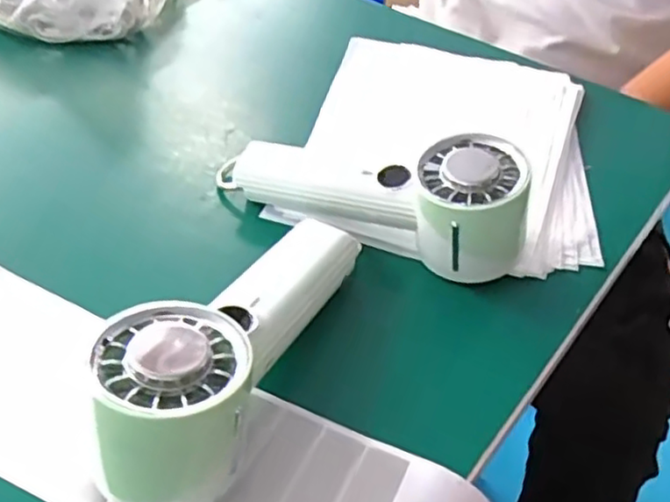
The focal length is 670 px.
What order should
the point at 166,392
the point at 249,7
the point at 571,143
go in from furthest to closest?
the point at 249,7 → the point at 571,143 → the point at 166,392

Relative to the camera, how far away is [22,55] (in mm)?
558

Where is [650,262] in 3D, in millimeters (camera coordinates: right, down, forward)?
(331, 12, 703)

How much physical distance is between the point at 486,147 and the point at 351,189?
0.079 meters

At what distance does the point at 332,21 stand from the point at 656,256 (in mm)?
420

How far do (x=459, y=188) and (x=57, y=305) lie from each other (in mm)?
219

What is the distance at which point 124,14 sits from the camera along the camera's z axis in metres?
0.573

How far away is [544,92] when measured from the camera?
1.803ft

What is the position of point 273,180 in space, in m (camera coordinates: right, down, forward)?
(-0.037, -0.043, 0.403)

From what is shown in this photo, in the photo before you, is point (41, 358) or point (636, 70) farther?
point (636, 70)

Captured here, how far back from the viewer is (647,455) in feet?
2.118

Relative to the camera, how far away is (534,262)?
0.398m

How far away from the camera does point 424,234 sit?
377 millimetres

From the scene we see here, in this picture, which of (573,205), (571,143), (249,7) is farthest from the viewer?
(249,7)

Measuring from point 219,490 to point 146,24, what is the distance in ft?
1.489

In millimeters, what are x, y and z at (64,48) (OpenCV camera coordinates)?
(-228, -170, 563)

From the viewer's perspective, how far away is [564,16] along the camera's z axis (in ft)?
2.378

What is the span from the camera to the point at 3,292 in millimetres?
349

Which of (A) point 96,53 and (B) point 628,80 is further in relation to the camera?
(B) point 628,80

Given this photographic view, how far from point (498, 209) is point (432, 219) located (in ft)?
0.115

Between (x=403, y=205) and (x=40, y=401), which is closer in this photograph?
(x=40, y=401)

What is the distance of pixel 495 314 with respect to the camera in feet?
1.237

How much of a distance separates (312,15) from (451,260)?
1.280 ft
